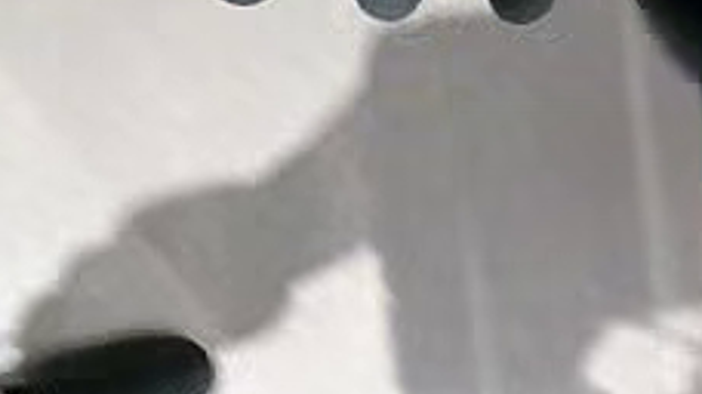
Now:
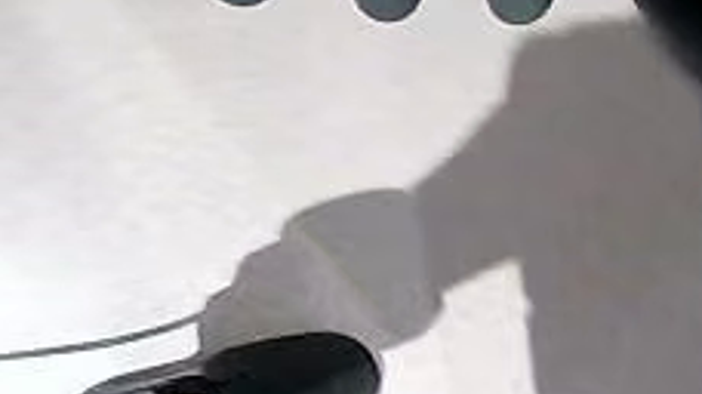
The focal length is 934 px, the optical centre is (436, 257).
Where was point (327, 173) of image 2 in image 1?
[164, 169]
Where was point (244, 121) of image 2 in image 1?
[72, 113]
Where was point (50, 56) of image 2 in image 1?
out of view
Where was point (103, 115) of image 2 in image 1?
out of view
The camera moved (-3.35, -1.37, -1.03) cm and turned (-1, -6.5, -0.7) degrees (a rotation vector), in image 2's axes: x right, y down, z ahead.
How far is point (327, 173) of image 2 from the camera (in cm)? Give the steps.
In image 1: (164, 169)
Lens distortion: small
Without the rotation = (164, 169) rotated by (1, 6.5, 0.7) degrees = (277, 152)
Shift in x = 277 - 327 = -50 px
Pixels from centre = 277 - 436 = -159 px
Depth = (focal length * move right - pixels from centre * move ahead) / shift = (934 * (-3.35) - (-159) * (-1.03)) / (-50) = (-3128.9 - 163.77) / (-50) = -3292.67 / (-50) = 65.9 cm
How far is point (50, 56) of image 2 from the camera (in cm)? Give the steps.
In image 1: out of view, so can't triangulate
Depth: about 62.1 cm
